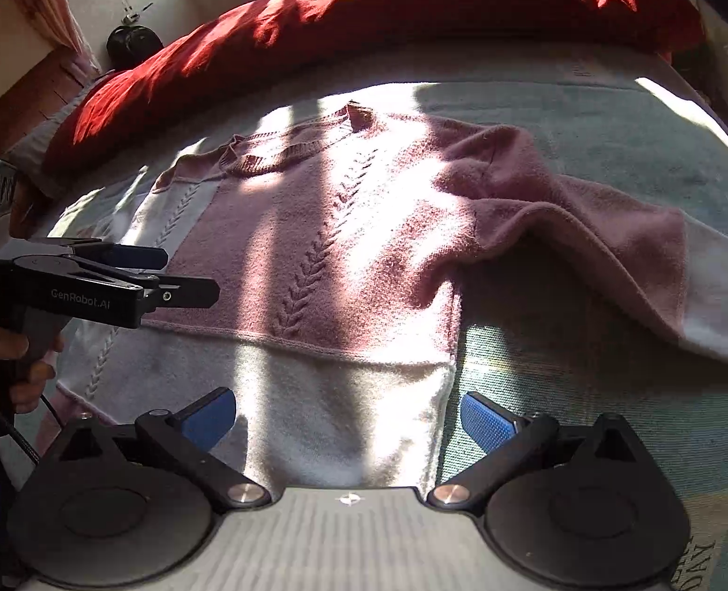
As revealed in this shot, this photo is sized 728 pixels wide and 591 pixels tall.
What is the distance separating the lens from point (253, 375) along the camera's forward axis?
22.1 centimetres

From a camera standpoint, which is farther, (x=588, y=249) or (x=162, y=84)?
(x=162, y=84)

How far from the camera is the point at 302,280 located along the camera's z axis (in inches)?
9.76

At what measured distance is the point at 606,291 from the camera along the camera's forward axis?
0.591ft

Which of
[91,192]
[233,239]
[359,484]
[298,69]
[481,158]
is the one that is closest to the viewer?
[359,484]

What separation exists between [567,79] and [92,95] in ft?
4.619

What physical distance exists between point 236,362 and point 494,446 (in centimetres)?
18.5

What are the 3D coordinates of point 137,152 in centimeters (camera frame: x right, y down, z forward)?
(-53.0, -34.8, 65.4)

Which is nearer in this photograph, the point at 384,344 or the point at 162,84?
the point at 384,344

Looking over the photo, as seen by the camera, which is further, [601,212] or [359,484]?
[601,212]

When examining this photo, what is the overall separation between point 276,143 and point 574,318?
0.370m

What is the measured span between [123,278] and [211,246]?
0.540 ft

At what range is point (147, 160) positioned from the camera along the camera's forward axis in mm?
593

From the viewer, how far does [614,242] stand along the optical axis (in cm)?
19.6

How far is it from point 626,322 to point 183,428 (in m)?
0.236

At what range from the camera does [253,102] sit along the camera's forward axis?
524mm

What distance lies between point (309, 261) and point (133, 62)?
1.912m

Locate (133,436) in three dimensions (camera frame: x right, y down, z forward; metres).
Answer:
(-0.062, 0.037, 0.073)

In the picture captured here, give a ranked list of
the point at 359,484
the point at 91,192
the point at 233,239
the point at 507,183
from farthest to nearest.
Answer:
1. the point at 91,192
2. the point at 233,239
3. the point at 507,183
4. the point at 359,484

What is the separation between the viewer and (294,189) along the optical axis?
0.312 meters

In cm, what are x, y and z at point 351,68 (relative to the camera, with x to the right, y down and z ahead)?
(-1.6, -35.9, 46.8)

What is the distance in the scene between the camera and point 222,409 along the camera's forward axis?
0.115 metres

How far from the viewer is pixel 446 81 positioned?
0.373 m
